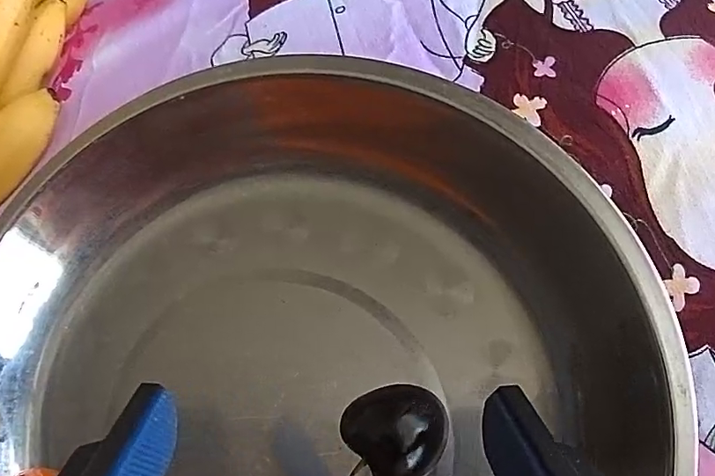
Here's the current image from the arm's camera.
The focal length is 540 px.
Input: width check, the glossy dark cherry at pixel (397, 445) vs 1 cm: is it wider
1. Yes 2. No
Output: 1
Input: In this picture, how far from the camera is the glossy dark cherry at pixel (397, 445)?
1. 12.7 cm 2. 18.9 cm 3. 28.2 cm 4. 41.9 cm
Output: 1
